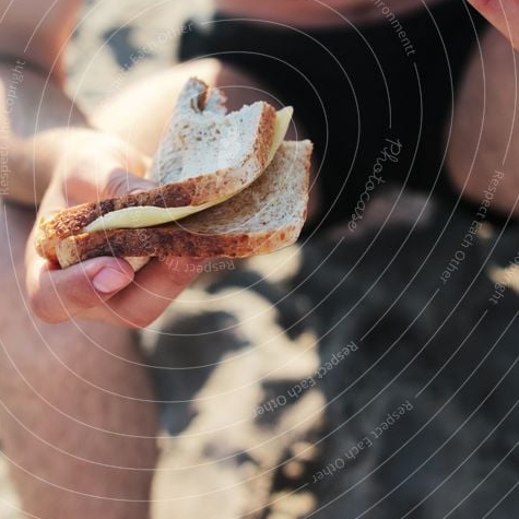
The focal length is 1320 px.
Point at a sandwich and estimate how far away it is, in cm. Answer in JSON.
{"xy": [198, 191], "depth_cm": 53.7}
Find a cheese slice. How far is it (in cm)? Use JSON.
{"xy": [183, 211], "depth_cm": 53.5}
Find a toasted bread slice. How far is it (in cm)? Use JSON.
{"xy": [217, 224], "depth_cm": 55.2}
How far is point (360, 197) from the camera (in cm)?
67.8
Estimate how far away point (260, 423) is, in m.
0.663
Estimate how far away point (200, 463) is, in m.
0.655
